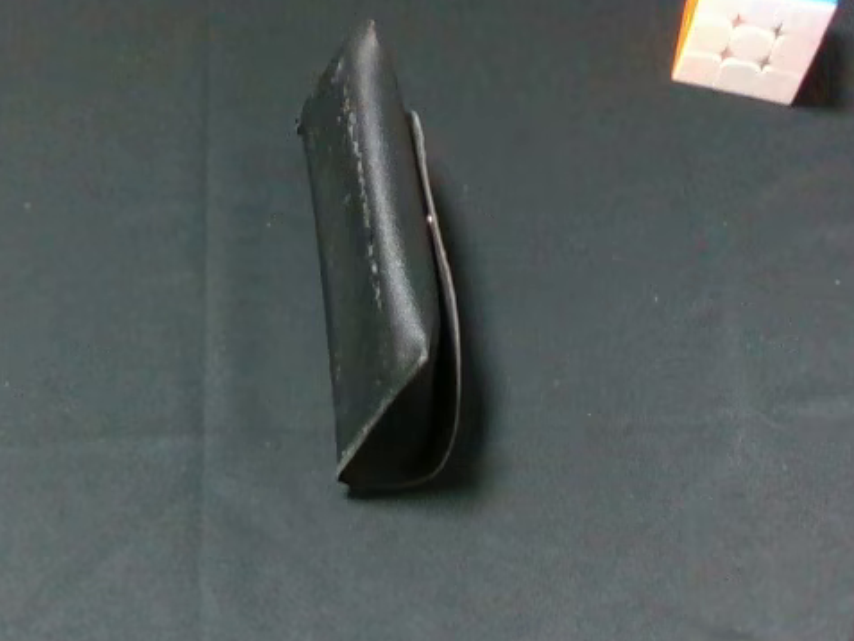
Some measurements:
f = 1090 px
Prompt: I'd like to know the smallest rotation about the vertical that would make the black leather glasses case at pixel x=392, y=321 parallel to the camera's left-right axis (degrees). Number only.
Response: 82

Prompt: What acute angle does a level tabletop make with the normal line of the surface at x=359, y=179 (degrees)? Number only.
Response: 22

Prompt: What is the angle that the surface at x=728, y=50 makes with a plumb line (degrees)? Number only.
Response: 1

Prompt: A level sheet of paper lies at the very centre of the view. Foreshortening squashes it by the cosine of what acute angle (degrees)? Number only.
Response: 37

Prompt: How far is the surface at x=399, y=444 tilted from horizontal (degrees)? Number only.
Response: 85

